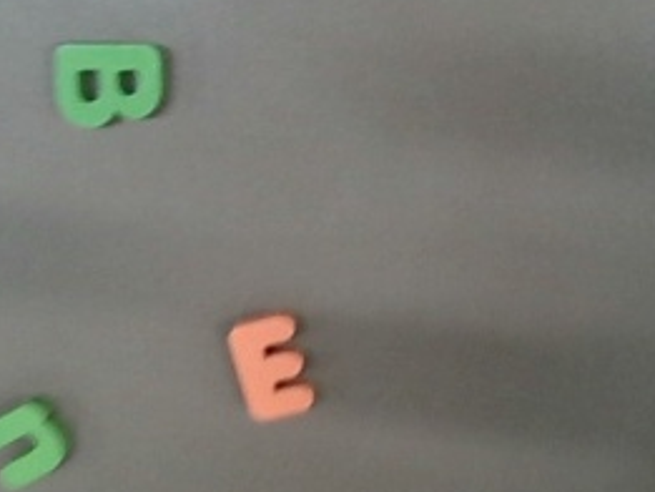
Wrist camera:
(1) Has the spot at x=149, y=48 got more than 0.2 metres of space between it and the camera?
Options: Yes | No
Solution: Yes
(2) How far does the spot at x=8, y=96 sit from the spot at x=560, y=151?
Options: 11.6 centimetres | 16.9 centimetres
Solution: 16.9 centimetres
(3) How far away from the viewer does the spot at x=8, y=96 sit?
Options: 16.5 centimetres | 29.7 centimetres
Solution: 29.7 centimetres
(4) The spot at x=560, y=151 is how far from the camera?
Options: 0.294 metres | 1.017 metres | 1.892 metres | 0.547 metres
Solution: 0.294 metres
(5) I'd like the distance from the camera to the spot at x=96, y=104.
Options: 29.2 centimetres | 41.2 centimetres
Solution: 29.2 centimetres
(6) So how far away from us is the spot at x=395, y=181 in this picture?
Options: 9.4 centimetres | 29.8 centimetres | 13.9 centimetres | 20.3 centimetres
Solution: 29.8 centimetres
